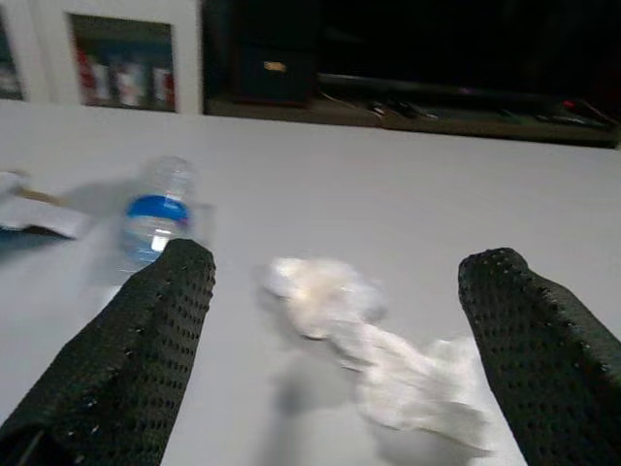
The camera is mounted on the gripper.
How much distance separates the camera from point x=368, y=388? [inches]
9.8 in
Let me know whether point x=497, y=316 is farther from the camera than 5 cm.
yes
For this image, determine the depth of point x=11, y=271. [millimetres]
295 mm
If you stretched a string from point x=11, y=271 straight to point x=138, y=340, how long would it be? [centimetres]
30.8 cm
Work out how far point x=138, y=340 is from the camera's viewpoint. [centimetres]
6.1 cm
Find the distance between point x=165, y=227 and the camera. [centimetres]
28.8 cm
